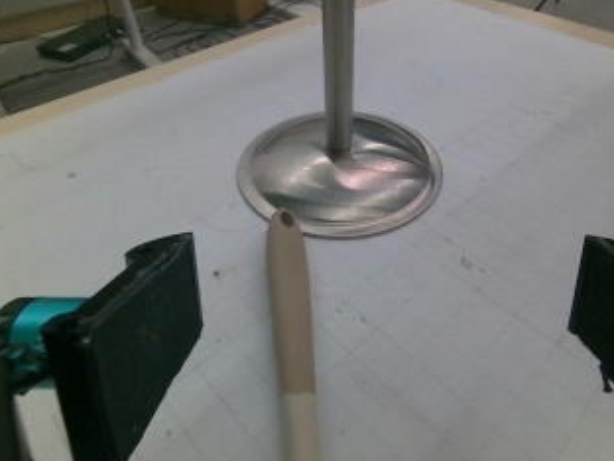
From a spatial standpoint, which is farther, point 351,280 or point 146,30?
point 146,30

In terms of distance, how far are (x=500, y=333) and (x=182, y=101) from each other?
0.327 m

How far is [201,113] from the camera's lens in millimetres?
379

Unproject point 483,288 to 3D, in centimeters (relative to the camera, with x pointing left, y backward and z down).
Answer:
(-9.9, -23.3, 3.3)

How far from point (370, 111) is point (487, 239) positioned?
0.544 feet

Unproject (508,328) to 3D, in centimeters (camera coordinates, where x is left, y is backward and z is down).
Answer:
(-10.6, -21.5, 5.1)

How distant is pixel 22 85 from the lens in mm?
1820

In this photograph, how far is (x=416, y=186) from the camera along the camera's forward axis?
29.1cm

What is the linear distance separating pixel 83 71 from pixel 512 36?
190.4cm

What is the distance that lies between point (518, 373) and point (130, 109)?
1.195 feet

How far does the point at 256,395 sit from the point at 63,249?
0.520ft

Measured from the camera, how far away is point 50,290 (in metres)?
0.251

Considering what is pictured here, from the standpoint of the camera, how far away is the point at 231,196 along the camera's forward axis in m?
0.300

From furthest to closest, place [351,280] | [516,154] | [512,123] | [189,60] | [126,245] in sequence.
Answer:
[189,60]
[512,123]
[516,154]
[126,245]
[351,280]

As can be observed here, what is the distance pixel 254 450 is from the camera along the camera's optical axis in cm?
18.3

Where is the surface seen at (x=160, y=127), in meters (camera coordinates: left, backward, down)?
(0.121, -0.366, -0.086)

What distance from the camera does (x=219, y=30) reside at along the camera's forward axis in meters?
2.170

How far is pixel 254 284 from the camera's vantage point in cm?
24.5

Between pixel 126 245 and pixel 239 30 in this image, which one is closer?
pixel 126 245

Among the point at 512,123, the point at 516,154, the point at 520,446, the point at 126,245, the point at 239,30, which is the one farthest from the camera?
the point at 239,30

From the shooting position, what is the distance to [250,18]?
2244mm

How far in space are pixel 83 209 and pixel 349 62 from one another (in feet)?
0.656

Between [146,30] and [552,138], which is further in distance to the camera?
[146,30]
